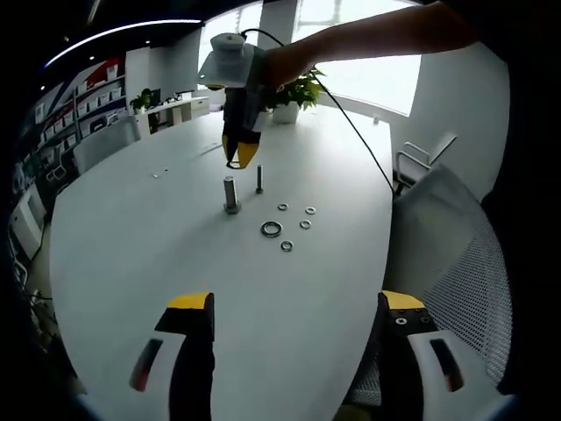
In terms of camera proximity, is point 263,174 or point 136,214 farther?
point 263,174

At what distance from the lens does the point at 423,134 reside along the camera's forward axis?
1.680 m

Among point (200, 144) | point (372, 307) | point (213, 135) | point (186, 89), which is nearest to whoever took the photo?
point (372, 307)

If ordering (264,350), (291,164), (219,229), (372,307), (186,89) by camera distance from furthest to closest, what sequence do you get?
(186,89)
(291,164)
(219,229)
(372,307)
(264,350)

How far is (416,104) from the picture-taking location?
5.014ft

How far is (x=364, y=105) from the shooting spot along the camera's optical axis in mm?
1896

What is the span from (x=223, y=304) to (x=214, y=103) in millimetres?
3885

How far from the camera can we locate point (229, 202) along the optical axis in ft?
1.035

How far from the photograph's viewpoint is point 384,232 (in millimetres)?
319

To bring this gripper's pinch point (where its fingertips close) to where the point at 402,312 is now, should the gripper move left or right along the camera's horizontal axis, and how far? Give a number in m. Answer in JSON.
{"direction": "right", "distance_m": 0.057}

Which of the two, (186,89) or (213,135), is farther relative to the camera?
(186,89)

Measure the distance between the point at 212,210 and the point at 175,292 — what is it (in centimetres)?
17.3

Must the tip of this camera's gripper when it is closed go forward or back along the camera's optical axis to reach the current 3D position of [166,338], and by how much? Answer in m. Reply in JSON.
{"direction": "back", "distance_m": 0.061}

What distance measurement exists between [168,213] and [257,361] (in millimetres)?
303

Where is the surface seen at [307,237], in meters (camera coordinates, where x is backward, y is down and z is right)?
(-0.297, 0.036, 0.027)

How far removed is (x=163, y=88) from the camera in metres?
2.948

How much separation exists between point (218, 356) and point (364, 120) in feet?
5.527

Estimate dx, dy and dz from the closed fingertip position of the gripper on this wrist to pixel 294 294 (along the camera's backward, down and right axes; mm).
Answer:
(-103, 41, 1)

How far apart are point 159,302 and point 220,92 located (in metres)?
3.774

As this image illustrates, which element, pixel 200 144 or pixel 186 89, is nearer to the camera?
pixel 200 144

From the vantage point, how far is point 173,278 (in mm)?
211

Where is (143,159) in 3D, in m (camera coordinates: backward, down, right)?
(-0.509, -0.208, -0.550)

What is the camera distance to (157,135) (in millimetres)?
746

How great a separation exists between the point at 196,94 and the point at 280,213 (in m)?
4.200

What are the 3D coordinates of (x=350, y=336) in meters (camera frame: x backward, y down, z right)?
(-0.177, 0.143, 0.071)

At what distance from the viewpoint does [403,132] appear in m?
1.822

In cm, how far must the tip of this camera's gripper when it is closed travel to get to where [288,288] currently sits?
11.5
